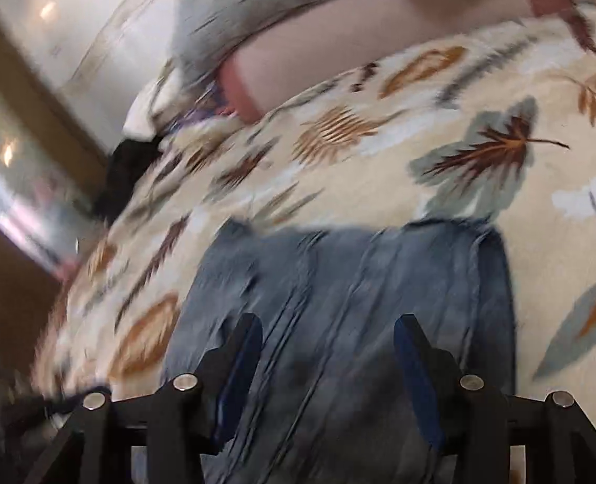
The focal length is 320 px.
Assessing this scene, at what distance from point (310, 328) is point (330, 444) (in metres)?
0.064

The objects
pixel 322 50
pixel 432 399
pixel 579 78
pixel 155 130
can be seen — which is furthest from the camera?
pixel 155 130

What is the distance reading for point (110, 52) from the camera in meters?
0.963

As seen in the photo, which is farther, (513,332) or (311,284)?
(311,284)

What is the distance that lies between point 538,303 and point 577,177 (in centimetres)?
11.1

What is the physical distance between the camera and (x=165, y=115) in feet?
2.635

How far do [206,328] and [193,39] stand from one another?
69.5 centimetres

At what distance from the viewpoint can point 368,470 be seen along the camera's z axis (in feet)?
0.362

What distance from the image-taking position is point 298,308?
0.181m

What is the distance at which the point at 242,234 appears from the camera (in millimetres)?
288

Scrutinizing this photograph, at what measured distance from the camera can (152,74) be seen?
1025mm

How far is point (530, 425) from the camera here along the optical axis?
0.056 metres

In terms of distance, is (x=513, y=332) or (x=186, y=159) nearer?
(x=513, y=332)

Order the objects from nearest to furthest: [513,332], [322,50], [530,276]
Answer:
[513,332] → [530,276] → [322,50]

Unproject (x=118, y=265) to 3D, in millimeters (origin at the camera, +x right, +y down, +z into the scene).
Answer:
(-356, 48, 567)

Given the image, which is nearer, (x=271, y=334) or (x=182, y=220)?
(x=271, y=334)

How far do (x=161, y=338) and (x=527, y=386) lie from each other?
0.340 metres

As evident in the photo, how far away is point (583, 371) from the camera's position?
10.3cm

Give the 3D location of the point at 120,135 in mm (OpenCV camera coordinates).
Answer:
(-857, -497, 1313)

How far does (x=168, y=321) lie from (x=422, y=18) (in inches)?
24.70

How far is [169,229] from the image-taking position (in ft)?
1.729

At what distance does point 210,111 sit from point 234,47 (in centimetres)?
18.2

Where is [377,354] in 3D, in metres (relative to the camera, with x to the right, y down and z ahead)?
(0.037, 0.053, 0.142)
